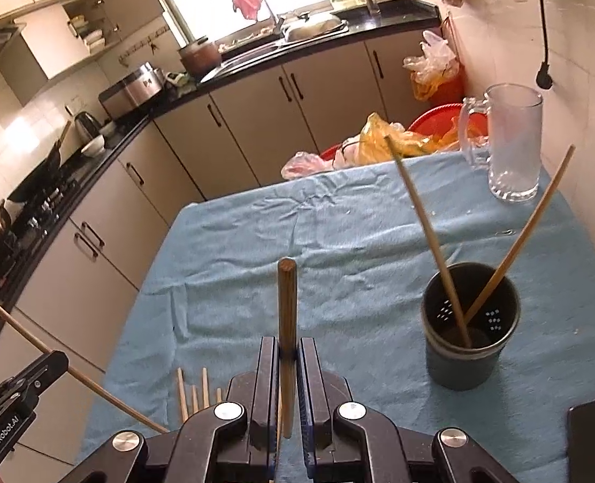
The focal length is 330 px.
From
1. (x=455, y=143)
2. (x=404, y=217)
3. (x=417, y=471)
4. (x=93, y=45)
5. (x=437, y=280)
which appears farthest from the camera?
(x=93, y=45)

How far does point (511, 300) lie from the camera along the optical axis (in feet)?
0.714

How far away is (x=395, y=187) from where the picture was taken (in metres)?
0.499

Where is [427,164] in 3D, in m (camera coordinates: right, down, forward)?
(0.218, -0.130, 0.512)

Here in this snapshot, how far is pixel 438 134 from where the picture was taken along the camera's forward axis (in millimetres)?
846

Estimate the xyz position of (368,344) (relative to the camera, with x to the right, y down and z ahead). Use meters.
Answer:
(0.077, 0.110, 0.337)

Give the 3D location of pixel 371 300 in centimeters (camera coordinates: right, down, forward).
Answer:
(8.7, 6.8, 37.3)

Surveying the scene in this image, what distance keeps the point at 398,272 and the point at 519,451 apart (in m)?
0.252

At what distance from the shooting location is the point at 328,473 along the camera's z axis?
63mm

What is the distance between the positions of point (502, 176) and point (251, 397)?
0.450 meters

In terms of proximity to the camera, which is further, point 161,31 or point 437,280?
point 161,31

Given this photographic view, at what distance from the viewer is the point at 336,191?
21.33 inches

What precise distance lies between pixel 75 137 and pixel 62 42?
1.914 ft

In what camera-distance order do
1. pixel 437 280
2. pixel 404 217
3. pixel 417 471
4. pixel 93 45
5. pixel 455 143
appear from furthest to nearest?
pixel 93 45, pixel 455 143, pixel 404 217, pixel 437 280, pixel 417 471

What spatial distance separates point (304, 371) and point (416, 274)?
31.0 cm

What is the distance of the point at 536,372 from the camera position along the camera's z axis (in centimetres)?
24.1

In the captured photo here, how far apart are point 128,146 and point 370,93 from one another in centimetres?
110.9

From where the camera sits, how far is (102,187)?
115.4 cm

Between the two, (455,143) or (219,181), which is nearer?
(455,143)

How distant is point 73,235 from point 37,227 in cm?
18.1

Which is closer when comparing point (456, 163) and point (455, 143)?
point (456, 163)

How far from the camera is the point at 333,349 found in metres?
0.347

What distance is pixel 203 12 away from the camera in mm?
1605
